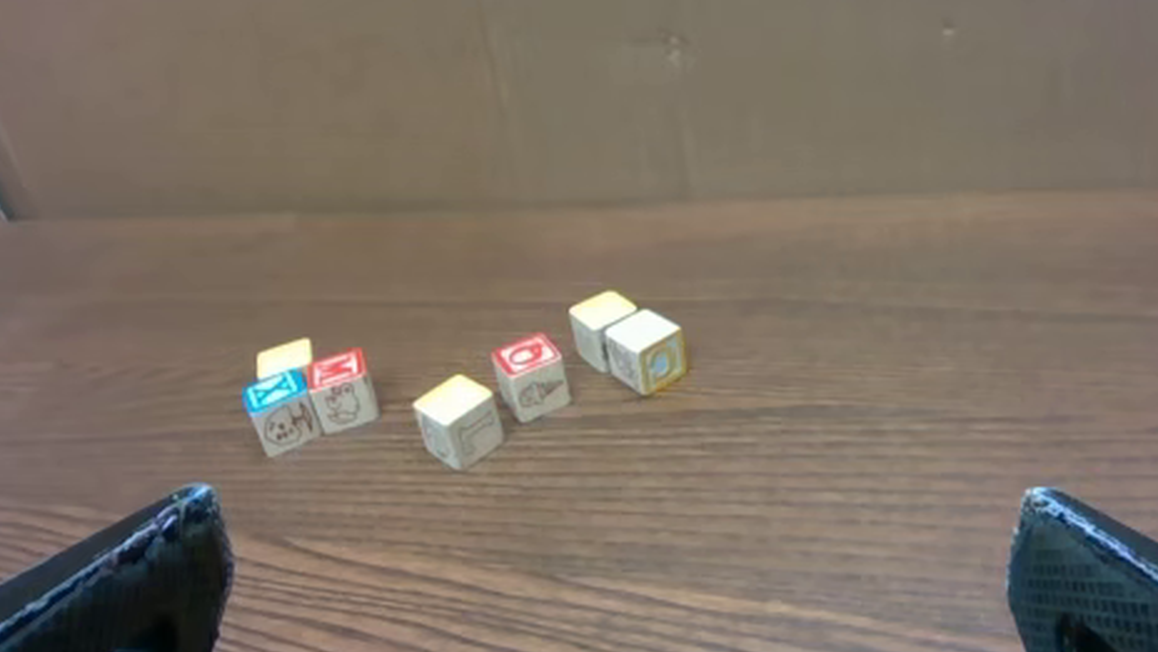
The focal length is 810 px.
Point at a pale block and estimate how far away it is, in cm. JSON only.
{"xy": [457, 415], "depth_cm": 38.9}
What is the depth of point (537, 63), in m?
0.647
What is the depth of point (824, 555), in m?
0.316
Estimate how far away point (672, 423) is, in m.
0.403
